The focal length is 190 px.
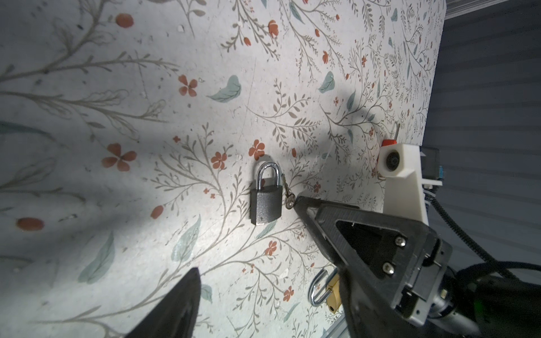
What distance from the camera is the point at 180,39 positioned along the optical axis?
0.370ft

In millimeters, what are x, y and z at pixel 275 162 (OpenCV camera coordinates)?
(5, -6, 181)

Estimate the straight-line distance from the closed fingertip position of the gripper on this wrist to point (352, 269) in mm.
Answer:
40

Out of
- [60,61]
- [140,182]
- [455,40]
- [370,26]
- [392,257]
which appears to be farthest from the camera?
[455,40]

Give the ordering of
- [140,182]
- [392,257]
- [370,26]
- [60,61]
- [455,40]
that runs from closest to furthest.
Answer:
[60,61] → [140,182] → [392,257] → [370,26] → [455,40]

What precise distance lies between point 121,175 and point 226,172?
0.064 m

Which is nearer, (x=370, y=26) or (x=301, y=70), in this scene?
(x=301, y=70)

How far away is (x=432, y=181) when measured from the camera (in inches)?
7.04

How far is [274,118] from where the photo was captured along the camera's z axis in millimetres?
172

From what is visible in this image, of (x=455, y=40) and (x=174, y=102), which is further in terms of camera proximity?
(x=455, y=40)

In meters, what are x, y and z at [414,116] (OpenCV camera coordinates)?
(0.366, -0.126, 0.484)

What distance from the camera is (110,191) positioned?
3.98 inches

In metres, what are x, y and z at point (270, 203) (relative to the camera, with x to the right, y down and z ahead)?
(0.000, 0.028, 0.166)

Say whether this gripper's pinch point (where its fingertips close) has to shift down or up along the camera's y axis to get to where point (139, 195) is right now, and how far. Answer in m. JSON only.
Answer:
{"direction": "up", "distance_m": 0.037}

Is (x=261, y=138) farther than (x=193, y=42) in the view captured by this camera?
Yes

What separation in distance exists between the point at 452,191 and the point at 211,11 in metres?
0.777

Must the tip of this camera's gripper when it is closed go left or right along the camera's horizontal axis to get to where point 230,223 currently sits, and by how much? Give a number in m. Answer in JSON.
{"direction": "left", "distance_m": 0.032}

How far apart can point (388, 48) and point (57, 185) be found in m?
0.425

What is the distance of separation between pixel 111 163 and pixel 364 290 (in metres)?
0.132

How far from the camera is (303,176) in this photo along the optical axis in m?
0.213

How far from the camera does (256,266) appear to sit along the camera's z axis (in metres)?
0.183

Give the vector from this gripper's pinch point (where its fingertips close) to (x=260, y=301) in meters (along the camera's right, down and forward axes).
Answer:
(-0.009, 0.076, 0.101)

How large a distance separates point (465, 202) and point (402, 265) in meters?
0.646

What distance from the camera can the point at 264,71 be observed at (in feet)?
0.514

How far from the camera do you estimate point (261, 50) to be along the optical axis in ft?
0.499

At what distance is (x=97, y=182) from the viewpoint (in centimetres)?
9.7

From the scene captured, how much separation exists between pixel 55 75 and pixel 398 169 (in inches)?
9.74
